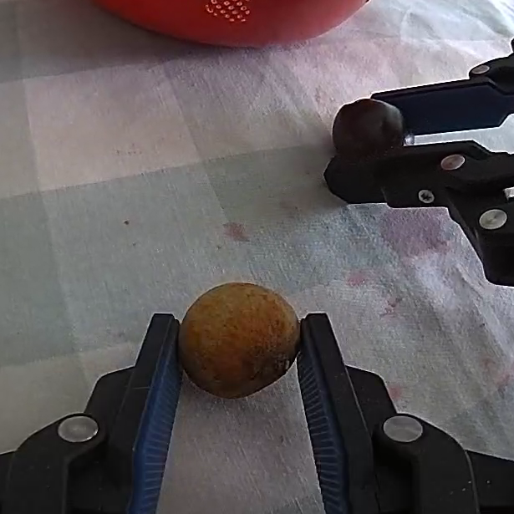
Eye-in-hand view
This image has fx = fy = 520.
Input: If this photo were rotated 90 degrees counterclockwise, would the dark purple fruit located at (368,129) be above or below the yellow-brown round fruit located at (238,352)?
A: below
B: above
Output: B
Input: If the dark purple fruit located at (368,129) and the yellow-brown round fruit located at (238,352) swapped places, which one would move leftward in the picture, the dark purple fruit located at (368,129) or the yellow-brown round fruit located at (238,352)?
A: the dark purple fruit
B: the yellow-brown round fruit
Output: A
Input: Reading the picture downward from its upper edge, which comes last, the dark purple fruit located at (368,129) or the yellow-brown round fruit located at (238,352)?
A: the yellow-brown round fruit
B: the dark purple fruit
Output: A
